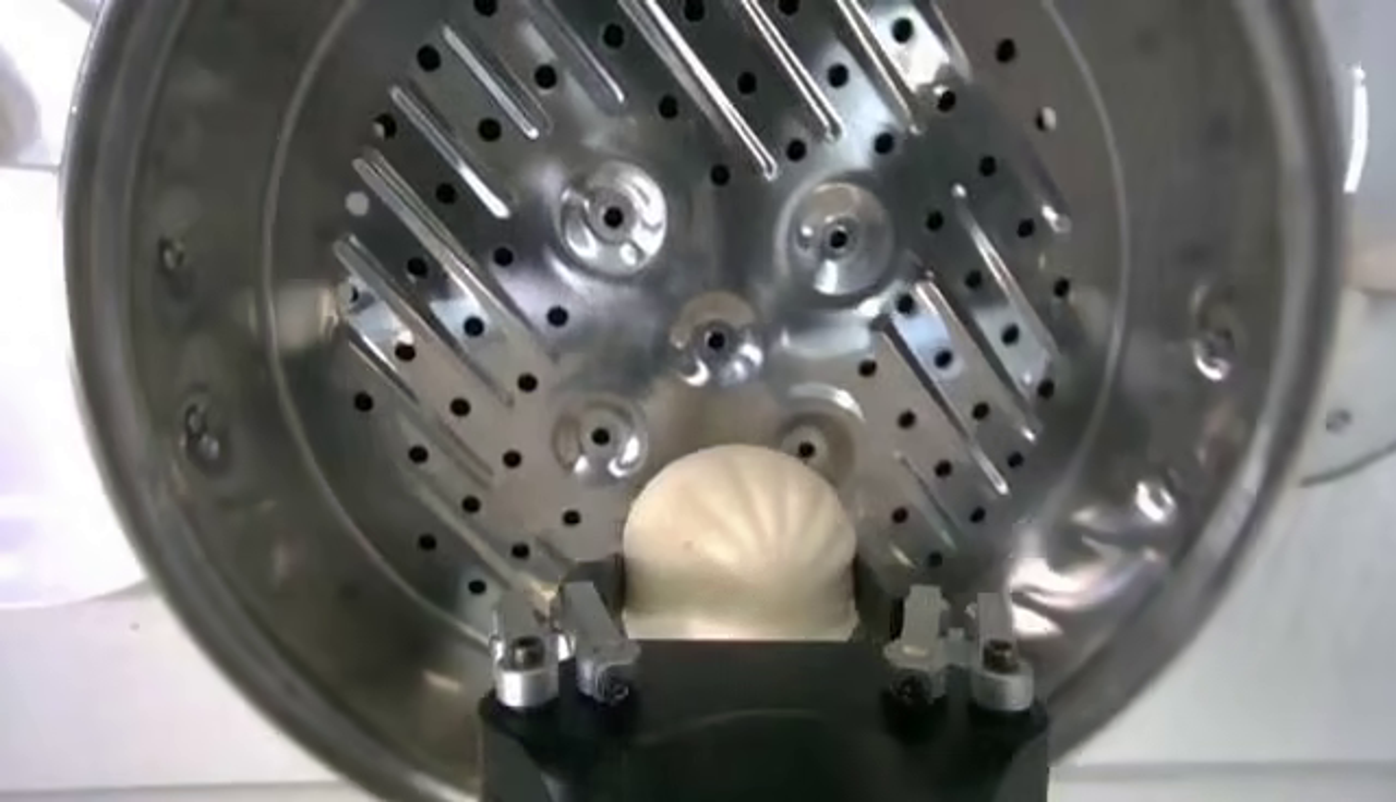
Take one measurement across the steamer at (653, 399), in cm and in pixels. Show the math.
Real size ≈ 29.5 cm
Opposite edges: (88, 399), (1312, 399)
Size in the image = 1312 - 88 = 1224 px
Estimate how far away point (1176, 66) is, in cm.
18.6
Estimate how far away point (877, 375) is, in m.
0.246
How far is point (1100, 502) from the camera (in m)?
0.241
